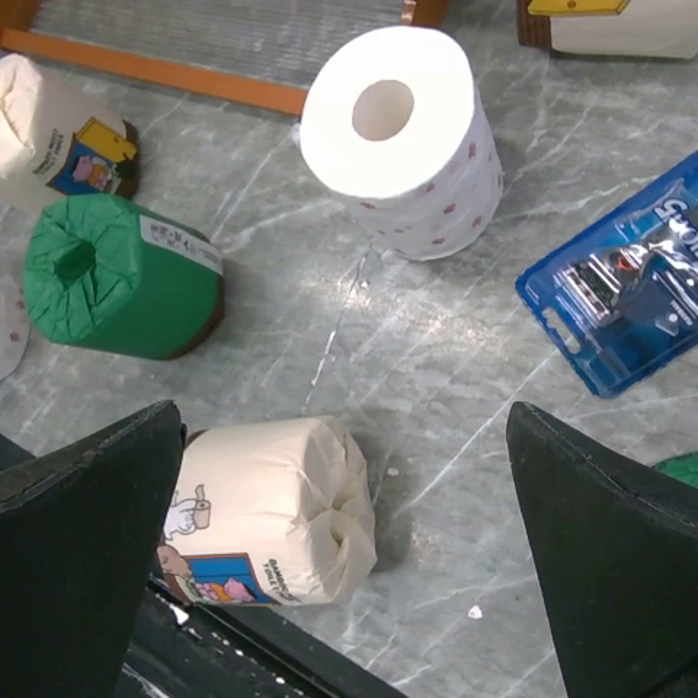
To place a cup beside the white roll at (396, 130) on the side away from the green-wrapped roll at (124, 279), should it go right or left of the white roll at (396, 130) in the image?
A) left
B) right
B) right
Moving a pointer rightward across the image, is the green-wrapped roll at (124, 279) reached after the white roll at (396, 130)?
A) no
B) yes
A) no
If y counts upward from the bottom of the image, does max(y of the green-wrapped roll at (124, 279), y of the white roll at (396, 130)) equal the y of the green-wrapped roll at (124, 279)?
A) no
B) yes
A) no
